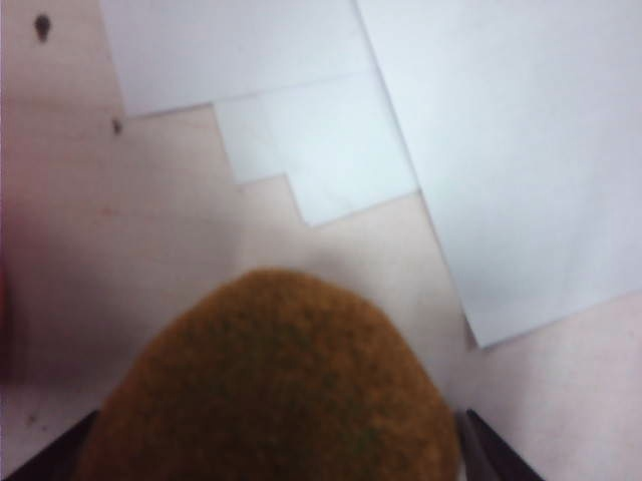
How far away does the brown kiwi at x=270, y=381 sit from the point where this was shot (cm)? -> 9.5 centimetres
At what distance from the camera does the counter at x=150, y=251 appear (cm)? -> 9.7 centimetres
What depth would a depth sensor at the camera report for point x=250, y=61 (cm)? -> 9.0 centimetres
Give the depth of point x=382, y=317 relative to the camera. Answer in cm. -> 9.7 centimetres
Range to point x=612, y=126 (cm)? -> 9.1 centimetres
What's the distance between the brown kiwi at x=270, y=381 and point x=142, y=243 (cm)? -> 4.0 centimetres
